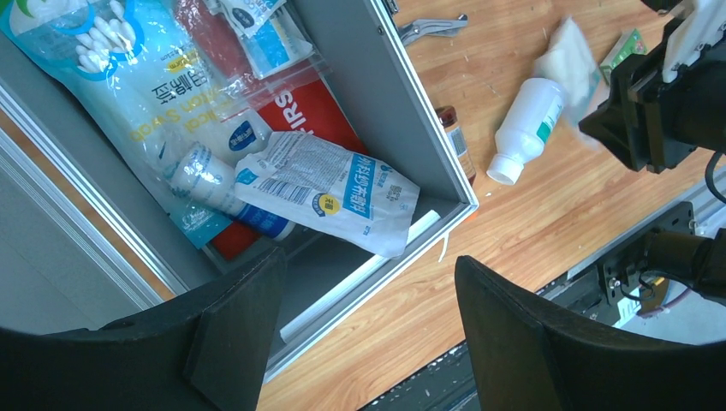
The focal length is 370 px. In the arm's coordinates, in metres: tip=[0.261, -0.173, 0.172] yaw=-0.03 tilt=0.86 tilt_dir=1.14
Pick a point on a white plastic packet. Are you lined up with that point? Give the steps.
White plastic packet: pixel (331, 188)
Spot straight below the gripper: (324, 232)
Offset right in the image ≈ 0.011 m
Offset up in the image ≈ 0.022 m
Image right, in the arm's axes = (cos(yaw), sin(yaw)) = (cos(-0.03), sin(-0.03)) = (1.000, -0.030)
Image up, in the arm's axes = (-sin(yaw), cos(yaw)) = (0.030, 1.000)
Move = offset right · image right + offset up · image up = 0.011 · (1.000, -0.030) + 0.022 · (0.030, 1.000) = (0.012, 0.022) m
New position = tip + move = (0.261, -0.173) + (0.012, 0.022) = (0.273, -0.151) m
Length of the move = √(0.012² + 0.022²) = 0.025 m
Lined up (within 0.02 m)? 0.025 ≥ 0.02, so no
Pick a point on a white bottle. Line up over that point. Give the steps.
White bottle: pixel (532, 116)
Spot straight below the gripper: (324, 232)
Offset right in the image ≈ 0.217 m
Offset up in the image ≈ 0.087 m
Image right, in the arm's axes = (cos(yaw), sin(yaw)) = (cos(-0.03), sin(-0.03)) = (1.000, -0.030)
Image up, in the arm's axes = (-sin(yaw), cos(yaw)) = (0.030, 1.000)
Move = offset right · image right + offset up · image up = 0.217 · (1.000, -0.030) + 0.087 · (0.030, 1.000) = (0.220, 0.080) m
New position = tip + move = (0.261, -0.173) + (0.220, 0.080) = (0.481, -0.093) m
Length of the move = √(0.220² + 0.080²) = 0.234 m
Lined up before the move (within 0.02 m)? 0.234 ≥ 0.02, so no
